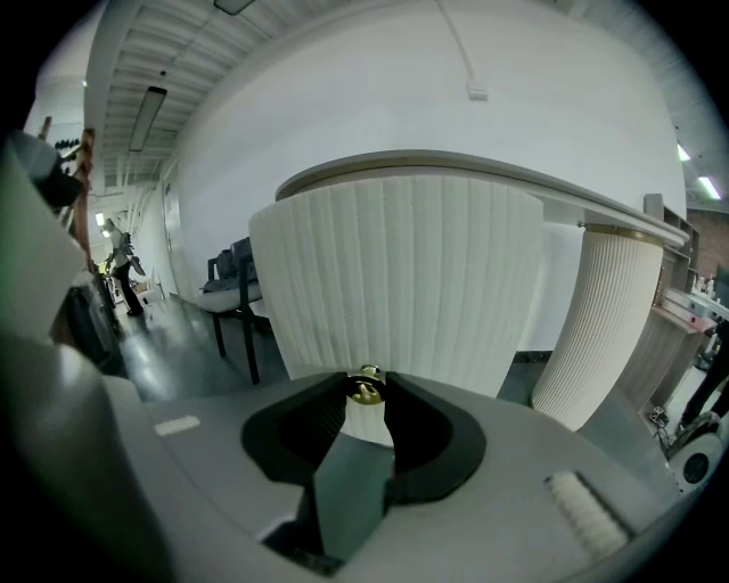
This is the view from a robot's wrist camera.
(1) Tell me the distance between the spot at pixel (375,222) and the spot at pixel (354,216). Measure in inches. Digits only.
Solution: 0.5
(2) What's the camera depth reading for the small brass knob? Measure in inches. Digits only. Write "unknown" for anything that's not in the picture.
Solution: 3.8
